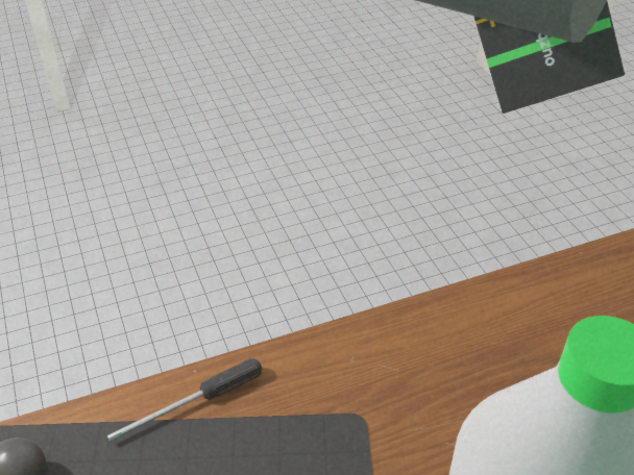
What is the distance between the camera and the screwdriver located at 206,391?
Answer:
about 604 millimeters
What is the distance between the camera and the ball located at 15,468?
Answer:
about 528 millimeters
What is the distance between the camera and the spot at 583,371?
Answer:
about 252 millimeters
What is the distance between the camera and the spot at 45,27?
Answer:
about 1890 millimeters
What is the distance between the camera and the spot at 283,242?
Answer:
about 1668 millimeters
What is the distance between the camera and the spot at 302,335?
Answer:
about 665 millimeters
